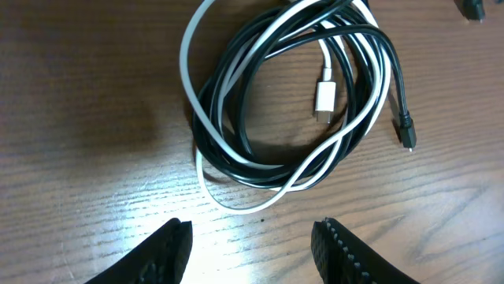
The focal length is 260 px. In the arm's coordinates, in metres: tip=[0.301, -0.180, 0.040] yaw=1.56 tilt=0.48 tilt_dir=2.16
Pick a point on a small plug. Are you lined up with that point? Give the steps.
Small plug: pixel (406, 128)
Going straight down, the gripper lands at: (215, 186)
Gap right in the image: about 0.134 m
Gap up in the image: about 0.027 m
Image right, in the arm's axes = (cos(yaw), sin(yaw)) = (cos(1.56), sin(1.56)) = (0.011, 1.000)
Image up, in the arm's axes = (-sin(yaw), cos(yaw)) = (-1.000, 0.011)
Move = gap right * image right + gap up * image up = 0.134 * (0.011, 1.000) + 0.027 * (-1.000, 0.011) = (-0.026, 0.134) m
Goal = tip + move = (0.301, -0.180) + (-0.026, 0.134) = (0.275, -0.046) m
Distance to move = sqrt((-0.026)^2 + 0.134^2) = 0.136 m
Lined up (within 0.02 m)? 0.136 >= 0.02, so no
